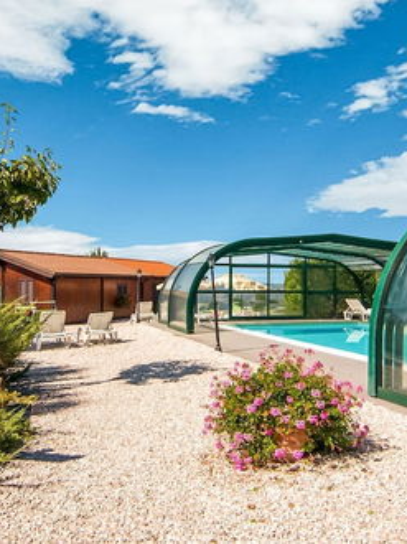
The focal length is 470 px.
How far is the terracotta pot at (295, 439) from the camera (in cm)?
414.1
